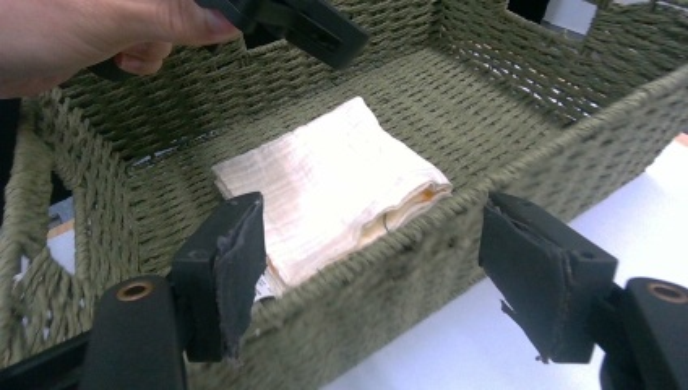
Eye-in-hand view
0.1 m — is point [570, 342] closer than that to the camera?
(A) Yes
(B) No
(A) Yes
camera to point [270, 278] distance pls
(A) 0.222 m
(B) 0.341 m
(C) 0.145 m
(A) 0.222 m
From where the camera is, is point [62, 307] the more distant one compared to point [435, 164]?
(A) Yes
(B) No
(B) No
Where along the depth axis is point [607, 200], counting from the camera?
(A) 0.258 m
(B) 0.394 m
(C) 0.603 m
(A) 0.258 m
